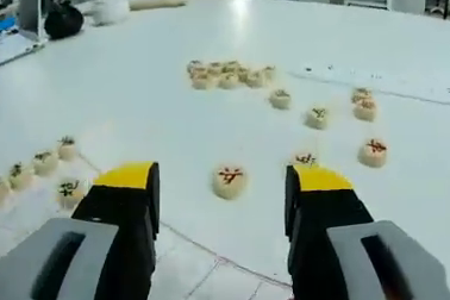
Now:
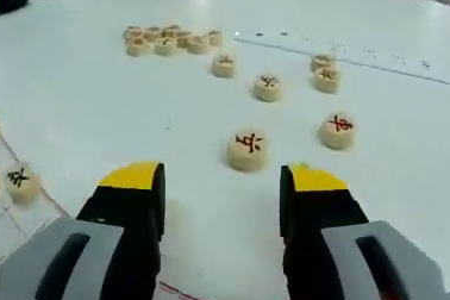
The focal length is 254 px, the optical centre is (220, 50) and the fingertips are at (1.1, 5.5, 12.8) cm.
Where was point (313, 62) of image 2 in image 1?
[355, 94]
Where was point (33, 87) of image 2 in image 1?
[104, 114]
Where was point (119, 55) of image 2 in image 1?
[183, 88]
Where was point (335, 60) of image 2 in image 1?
[373, 92]
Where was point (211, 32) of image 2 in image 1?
[266, 68]
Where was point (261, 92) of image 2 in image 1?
[313, 121]
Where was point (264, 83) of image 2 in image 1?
[316, 115]
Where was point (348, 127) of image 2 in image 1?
[382, 150]
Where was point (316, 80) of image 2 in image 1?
[357, 110]
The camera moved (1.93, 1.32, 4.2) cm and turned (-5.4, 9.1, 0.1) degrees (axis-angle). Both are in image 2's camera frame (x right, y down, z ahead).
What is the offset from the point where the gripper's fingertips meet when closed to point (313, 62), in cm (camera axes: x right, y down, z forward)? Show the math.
Match in image 1: (355, 94)
Lens distortion: too large to triangulate
Estimated depth ≈ 25.2 cm
Right of the camera ≈ 9.7 cm
Down from the camera ≈ 1.2 cm
Offset = (right, down, depth) - fingertips = (9.7, 1.2, 25.2) - (1.1, 5.5, 12.8) = (8.6, -4.3, 12.4) cm
Between the fingers? no
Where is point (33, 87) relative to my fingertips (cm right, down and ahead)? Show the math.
Match in image 1: (104, 114)
Lens distortion: too large to triangulate
Estimated depth ≈ 22.1 cm
Right of the camera ≈ -20.5 cm
Down from the camera ≈ 4.0 cm
Offset = (right, down, depth) - fingertips = (-20.5, 4.0, 22.1) - (1.1, 5.5, 12.8) = (-21.6, -1.5, 9.3) cm
Between the fingers? no
